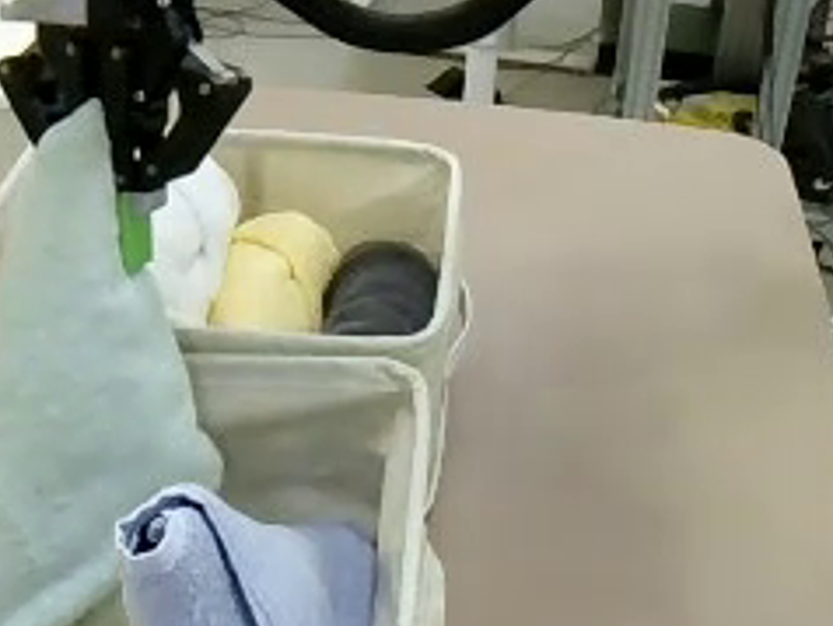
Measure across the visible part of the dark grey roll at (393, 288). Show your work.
Real size ≈ 6.9 cm
Edge pixels: (327, 288), (439, 288)
Size in the image = 439 - 327 = 112 px
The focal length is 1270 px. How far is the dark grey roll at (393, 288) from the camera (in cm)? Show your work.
Depth = focal length * real size / size in the image = 1270 * 6.9 / 112 = 78.2 cm
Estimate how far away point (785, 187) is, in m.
1.07
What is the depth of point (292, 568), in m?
0.55
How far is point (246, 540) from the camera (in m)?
0.52
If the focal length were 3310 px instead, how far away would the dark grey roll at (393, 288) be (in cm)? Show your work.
Depth = focal length * real size / size in the image = 3310 * 6.9 / 112 = 203.9 cm
